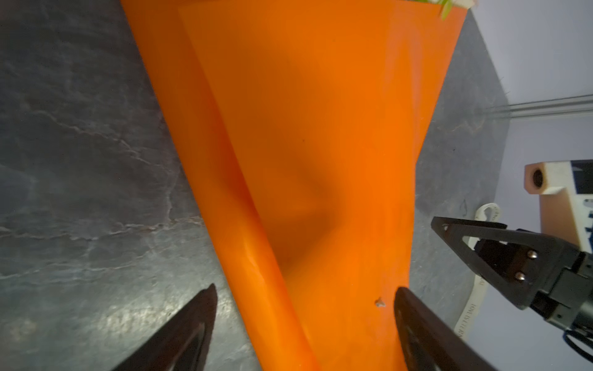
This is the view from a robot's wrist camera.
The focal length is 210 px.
1. what is distance of point [542, 55] to the camera
about 43.4 centimetres
2. Point [81, 300] and point [469, 349]: which of them is farther from the lens?
point [81, 300]
3. Quick one: point [503, 120] or point [63, 158], which is farther out from the camera?
point [503, 120]
4. How far does the camera sit from point [116, 89]?
about 10.7 centimetres
